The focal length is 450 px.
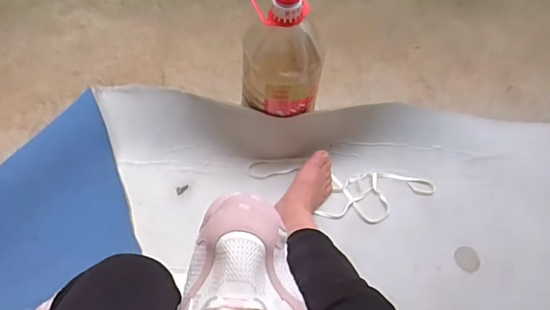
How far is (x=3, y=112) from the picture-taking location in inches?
37.87

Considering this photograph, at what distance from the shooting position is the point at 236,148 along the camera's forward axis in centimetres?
91.8

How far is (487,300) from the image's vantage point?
0.798 metres

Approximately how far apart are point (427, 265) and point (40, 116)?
0.847m

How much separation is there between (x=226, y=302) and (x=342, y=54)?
0.864 metres

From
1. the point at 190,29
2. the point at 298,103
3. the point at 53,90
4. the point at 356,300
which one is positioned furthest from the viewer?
the point at 190,29

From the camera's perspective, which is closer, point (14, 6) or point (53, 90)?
point (53, 90)

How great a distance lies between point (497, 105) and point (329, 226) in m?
0.518

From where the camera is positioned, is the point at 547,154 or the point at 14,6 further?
the point at 14,6

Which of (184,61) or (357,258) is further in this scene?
(184,61)

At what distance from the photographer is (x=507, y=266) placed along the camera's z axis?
83.2 cm

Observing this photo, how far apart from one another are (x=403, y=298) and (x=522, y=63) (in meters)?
0.687

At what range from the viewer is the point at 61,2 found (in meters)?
1.192

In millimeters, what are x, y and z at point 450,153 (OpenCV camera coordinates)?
(368, -3, 940)

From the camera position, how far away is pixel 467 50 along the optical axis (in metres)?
1.159

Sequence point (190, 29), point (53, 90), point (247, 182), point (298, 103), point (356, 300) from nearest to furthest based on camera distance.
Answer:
point (356, 300), point (298, 103), point (247, 182), point (53, 90), point (190, 29)

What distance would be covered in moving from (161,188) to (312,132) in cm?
32.1

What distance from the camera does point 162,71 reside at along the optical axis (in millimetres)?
1051

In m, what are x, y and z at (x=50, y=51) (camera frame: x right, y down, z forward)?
(-0.533, -0.244, 1.060)

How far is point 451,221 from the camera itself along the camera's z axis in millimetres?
881

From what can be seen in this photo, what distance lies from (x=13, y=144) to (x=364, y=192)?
2.368 ft

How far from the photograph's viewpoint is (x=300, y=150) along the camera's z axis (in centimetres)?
91.8

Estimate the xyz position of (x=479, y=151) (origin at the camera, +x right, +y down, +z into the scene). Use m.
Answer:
(0.428, -0.007, 0.938)
